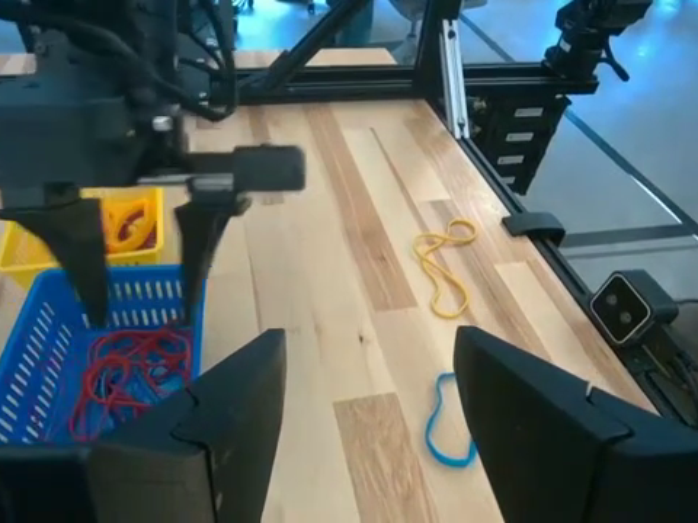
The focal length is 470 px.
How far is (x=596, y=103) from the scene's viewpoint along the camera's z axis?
273.3 cm

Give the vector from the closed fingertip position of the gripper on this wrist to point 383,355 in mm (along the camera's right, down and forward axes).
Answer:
(19, 51, 250)

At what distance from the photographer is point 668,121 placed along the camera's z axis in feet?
8.686

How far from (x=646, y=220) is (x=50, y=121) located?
2.243 m

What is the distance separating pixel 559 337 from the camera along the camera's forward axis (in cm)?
38.7

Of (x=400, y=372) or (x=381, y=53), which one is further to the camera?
(x=381, y=53)

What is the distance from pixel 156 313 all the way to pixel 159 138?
17.0cm

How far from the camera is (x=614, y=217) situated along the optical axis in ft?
6.447

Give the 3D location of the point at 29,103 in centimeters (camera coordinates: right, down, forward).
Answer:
(-11.8, -5.8, 16.8)

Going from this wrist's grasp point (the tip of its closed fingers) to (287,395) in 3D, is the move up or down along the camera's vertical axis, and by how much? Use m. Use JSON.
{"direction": "down", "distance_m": 0.074}

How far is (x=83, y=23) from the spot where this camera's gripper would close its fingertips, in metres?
0.182

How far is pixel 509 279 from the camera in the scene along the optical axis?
430 mm

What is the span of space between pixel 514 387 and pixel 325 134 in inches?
21.29

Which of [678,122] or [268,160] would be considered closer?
[268,160]

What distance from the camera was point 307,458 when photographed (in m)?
0.297

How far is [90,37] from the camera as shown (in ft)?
0.633

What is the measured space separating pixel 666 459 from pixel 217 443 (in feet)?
0.168

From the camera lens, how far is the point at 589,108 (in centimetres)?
269.4

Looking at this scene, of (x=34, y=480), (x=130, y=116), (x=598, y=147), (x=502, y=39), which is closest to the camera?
(x=34, y=480)

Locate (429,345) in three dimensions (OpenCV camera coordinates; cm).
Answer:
(6.3, 6.6, 37.0)

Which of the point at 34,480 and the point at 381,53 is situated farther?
the point at 381,53

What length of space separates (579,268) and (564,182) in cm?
56.2

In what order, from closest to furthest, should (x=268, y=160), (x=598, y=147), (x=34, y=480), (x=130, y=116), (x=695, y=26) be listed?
(x=34, y=480) < (x=130, y=116) < (x=268, y=160) < (x=598, y=147) < (x=695, y=26)

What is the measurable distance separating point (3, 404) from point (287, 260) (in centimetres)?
23.3

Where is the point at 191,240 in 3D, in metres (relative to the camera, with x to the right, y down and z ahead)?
(-0.080, -0.011, 0.236)

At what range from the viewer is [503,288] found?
42.2 centimetres

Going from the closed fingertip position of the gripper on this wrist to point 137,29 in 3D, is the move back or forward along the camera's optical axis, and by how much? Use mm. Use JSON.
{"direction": "forward", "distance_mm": 91}
